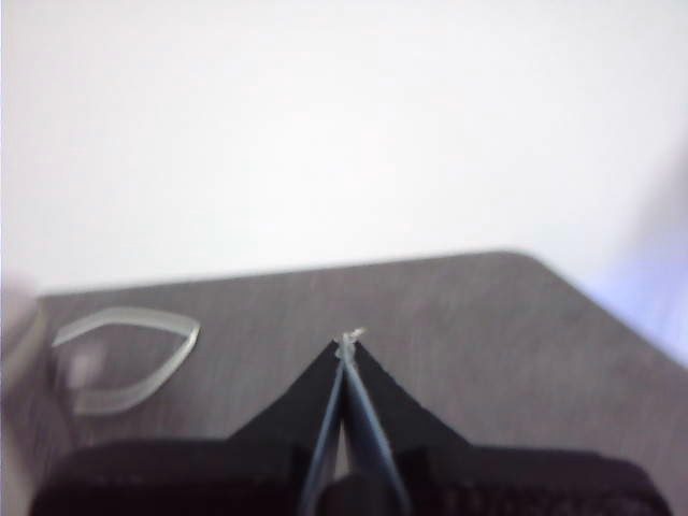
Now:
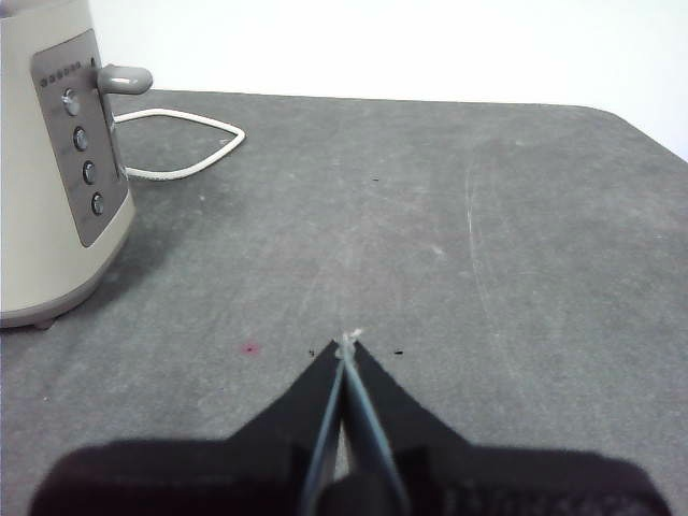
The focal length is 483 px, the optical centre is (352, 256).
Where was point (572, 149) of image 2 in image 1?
[500, 305]
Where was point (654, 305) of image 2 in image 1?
hidden
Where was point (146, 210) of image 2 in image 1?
hidden
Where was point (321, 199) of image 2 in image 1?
hidden
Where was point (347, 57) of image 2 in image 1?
[288, 237]
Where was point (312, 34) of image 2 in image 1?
[253, 223]
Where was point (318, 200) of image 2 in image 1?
hidden
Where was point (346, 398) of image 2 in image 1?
on the gripper
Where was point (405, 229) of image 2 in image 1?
hidden
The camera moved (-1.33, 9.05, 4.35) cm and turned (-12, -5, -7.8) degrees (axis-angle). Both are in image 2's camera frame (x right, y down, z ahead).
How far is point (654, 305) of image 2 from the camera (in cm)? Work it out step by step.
Same point in image 1: hidden, so can't triangulate
Estimated depth ≈ 34.6 cm
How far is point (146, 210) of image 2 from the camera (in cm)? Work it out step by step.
Same point in image 1: hidden, so can't triangulate
Estimated depth ≈ 42.1 cm
